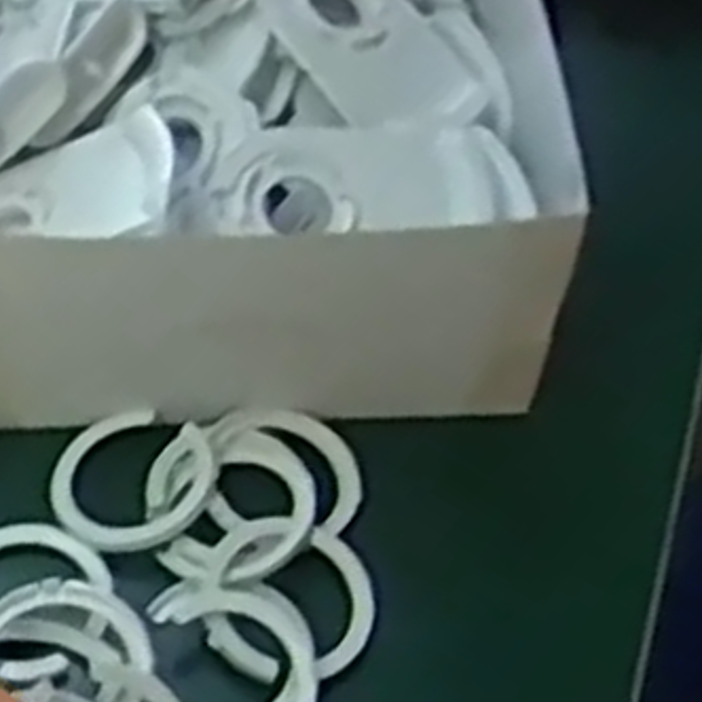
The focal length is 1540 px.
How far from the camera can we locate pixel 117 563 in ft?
1.530

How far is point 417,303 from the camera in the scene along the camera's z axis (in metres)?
0.464

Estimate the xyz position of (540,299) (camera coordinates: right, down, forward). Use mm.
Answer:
(56, -16, 471)

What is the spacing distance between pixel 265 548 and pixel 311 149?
0.407 feet

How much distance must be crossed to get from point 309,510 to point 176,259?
8.9cm

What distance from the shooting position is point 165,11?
19.88 inches

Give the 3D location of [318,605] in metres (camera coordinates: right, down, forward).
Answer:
(-0.010, 0.076, 0.459)

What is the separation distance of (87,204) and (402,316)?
3.99 inches

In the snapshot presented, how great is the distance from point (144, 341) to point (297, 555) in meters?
0.079

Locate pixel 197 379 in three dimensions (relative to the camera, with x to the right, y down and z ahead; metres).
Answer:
(-0.048, 0.009, 0.481)

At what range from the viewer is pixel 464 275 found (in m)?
0.456

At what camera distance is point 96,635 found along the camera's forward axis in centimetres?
44.3

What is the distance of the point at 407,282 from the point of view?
17.92 inches

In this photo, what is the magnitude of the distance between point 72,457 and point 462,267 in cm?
13.6

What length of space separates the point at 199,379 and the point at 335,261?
67 mm

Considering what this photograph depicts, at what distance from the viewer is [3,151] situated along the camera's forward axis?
471mm

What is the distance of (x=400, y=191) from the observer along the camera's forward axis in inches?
19.05

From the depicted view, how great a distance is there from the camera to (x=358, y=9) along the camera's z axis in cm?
52.8
